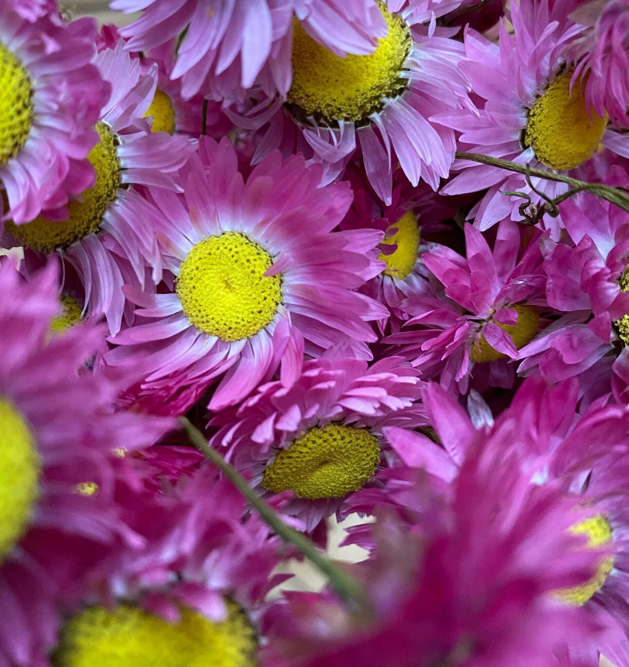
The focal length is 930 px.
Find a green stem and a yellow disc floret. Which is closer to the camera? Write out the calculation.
Green stem: at (276, 523), depth ≈ 12.0 cm
Yellow disc floret: at (79, 210), depth ≈ 15.5 cm
Compare the depths: 12.0 < 15.5
Closer to the camera: green stem
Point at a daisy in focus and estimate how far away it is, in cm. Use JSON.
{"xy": [250, 277], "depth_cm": 16.3}
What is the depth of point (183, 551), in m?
0.128
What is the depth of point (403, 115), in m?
0.170
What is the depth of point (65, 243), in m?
0.159
